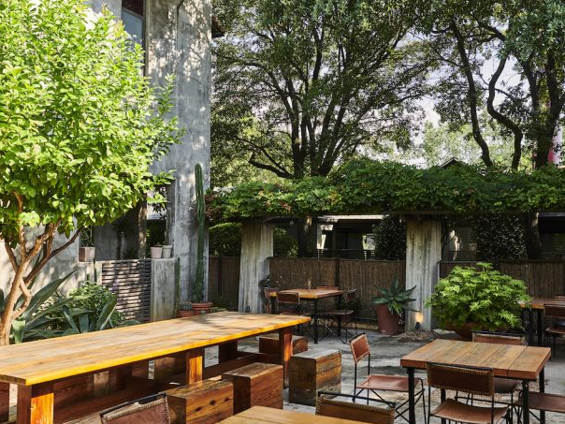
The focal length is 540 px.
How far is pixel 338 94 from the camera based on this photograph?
50.6ft

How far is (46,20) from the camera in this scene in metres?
6.10

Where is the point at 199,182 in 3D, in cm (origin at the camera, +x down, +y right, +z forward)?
(-74, -206, 1359)

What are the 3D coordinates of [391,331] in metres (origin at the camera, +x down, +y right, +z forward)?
(2.70, 2.46, 12.13)

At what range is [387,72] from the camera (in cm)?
1792

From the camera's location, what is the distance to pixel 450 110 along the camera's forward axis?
16.7m

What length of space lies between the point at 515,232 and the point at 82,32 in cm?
1572

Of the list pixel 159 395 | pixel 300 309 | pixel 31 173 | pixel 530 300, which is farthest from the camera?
pixel 300 309

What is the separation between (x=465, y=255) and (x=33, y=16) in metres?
19.3

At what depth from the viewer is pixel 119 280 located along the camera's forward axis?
37.8 ft

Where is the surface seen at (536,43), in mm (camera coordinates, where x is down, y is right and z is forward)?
(-3144, 4746, 10024)

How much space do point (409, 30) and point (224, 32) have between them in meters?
5.38

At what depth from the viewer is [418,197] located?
1147 centimetres

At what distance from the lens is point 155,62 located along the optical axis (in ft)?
41.9

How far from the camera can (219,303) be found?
14661 mm

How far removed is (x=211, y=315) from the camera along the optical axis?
6.97m

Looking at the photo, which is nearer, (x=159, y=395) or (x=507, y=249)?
(x=159, y=395)

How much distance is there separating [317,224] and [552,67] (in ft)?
31.8

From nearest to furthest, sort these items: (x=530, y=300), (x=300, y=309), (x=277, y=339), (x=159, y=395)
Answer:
1. (x=159, y=395)
2. (x=277, y=339)
3. (x=530, y=300)
4. (x=300, y=309)

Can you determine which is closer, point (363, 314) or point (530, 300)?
point (530, 300)

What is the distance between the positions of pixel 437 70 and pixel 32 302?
1431 centimetres

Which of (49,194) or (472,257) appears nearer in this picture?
(49,194)

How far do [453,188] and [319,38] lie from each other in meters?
8.00
